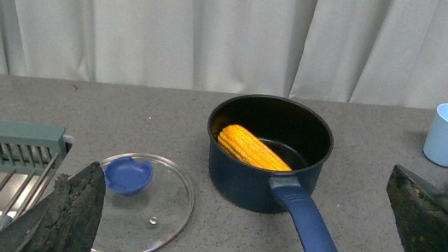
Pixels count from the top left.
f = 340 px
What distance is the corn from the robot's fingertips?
Roughly 39.4 cm.
